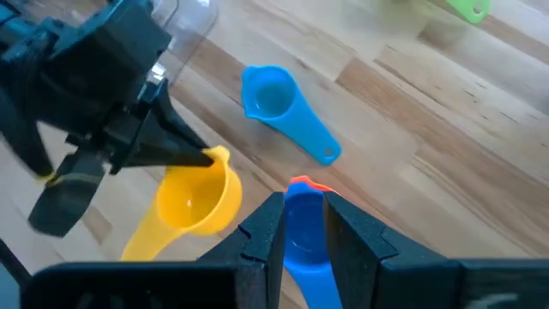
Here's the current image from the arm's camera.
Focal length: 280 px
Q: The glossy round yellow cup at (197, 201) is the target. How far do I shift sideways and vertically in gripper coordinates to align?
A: left by 86 mm; down by 73 mm
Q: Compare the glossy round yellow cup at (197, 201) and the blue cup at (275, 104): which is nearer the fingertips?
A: glossy round yellow cup
